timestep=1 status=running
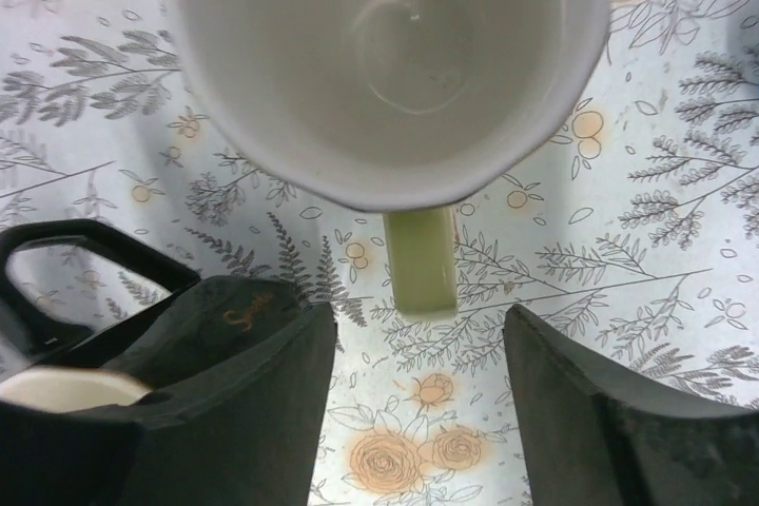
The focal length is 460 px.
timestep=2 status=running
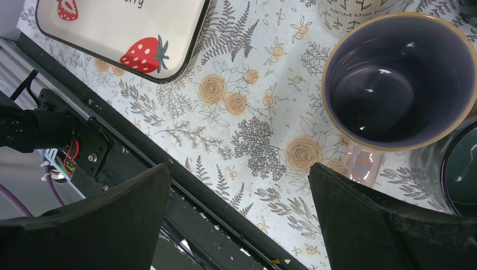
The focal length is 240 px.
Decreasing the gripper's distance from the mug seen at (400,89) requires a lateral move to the right.
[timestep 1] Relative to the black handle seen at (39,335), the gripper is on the right.
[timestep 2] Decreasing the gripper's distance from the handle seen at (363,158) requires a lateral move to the right.
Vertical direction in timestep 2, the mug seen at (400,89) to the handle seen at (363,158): down.
